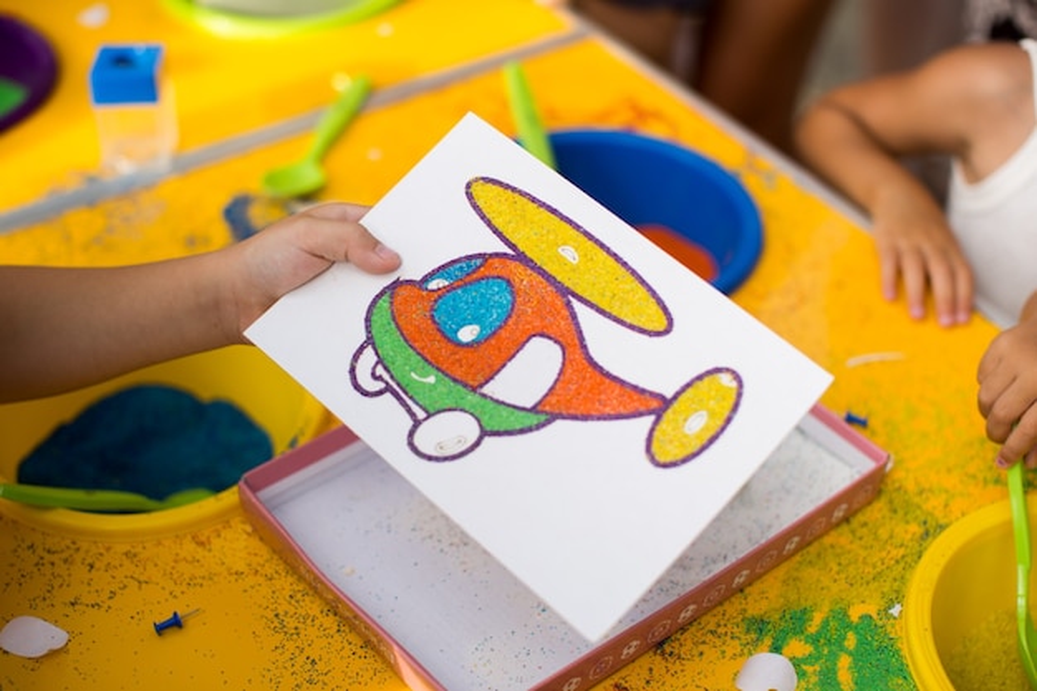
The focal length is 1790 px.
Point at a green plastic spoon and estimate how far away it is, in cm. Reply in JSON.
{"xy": [318, 146], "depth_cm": 106.6}
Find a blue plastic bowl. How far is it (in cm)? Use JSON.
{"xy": [666, 194], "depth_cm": 109.7}
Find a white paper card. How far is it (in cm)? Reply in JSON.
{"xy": [545, 373], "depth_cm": 80.9}
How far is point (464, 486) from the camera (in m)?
0.777
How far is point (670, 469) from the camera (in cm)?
78.0
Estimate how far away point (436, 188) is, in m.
0.855
